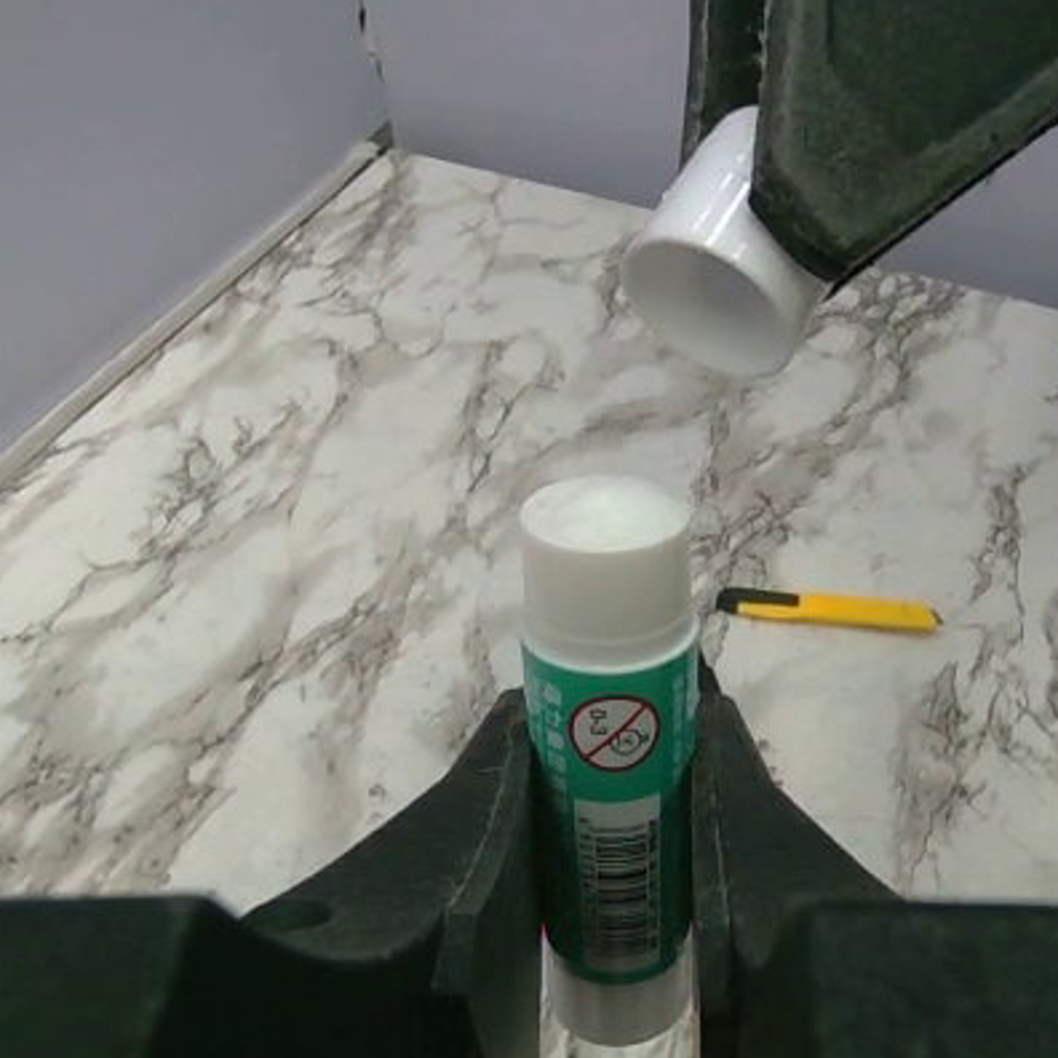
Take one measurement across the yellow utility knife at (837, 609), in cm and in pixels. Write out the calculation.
Actual size: about 10.5 cm
Opposite edges: (717, 598), (938, 619)
Size in pixels = sqrt((938 - 717)^2 + (619 - 598)^2) = 222 px
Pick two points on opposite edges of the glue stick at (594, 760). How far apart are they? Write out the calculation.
Actual size: about 1.6 cm
Opposite edges: (538, 760), (687, 760)
Size in pixels = 687 - 538 = 149 px
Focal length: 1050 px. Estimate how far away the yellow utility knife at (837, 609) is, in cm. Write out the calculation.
Distance = focal length * actual size / size in pixels = 1050 * 10.5 / 222 = 49.7 cm
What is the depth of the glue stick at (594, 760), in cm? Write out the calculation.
Distance = focal length * actual size / size in pixels = 1050 * 1.6 / 149 = 11.3 cm
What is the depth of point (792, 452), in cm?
57.9
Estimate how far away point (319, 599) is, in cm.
51.1
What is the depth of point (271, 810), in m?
0.441
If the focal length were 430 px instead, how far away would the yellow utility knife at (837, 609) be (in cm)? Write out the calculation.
Distance = focal length * actual size / size in pixels = 430 * 10.5 / 222 = 20.3 cm
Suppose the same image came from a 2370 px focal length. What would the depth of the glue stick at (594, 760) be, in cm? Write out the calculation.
Distance = focal length * actual size / size in pixels = 2370 * 1.6 / 149 = 25.4 cm
